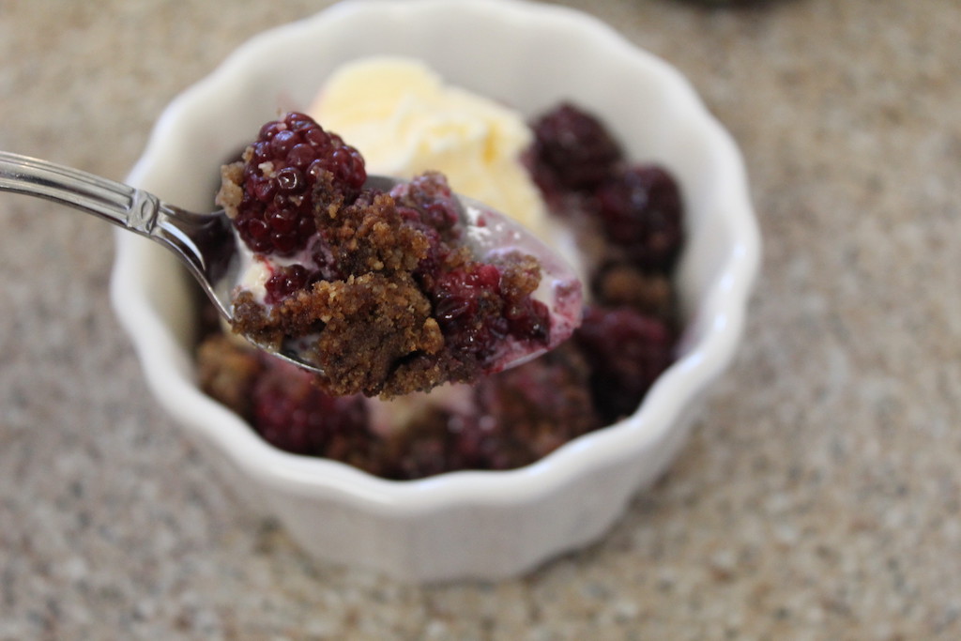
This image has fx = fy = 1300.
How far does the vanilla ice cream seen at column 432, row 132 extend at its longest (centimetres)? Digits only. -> 4.8
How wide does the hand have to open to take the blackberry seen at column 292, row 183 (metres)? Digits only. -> 0.021
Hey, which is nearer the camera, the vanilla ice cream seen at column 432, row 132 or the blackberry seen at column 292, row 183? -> blackberry
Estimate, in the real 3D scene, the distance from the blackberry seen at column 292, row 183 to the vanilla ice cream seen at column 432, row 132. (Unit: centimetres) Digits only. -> 5.4
